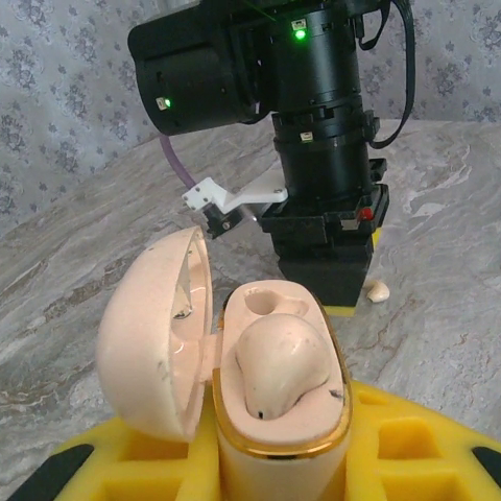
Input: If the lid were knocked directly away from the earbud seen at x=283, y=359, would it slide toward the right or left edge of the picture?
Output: left
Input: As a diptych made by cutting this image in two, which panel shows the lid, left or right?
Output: left
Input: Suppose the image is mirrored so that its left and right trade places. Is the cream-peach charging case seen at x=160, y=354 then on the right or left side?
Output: right
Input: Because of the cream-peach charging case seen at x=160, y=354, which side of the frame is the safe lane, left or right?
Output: right
